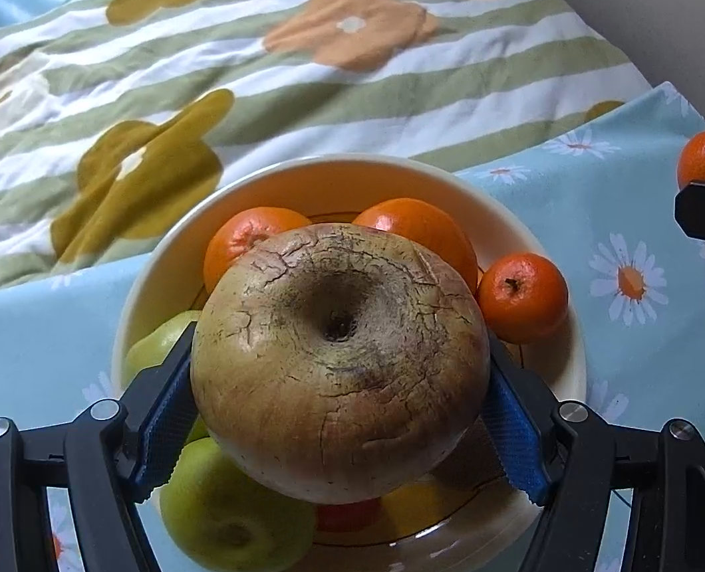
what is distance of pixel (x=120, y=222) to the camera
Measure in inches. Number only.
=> 16.5
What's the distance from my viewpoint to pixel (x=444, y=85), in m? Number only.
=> 0.515
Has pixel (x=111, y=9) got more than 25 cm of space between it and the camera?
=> yes
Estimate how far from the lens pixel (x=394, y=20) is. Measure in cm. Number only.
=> 56.5
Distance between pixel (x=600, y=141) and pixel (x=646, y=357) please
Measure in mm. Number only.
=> 173
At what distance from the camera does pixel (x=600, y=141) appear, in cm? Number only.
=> 26.3
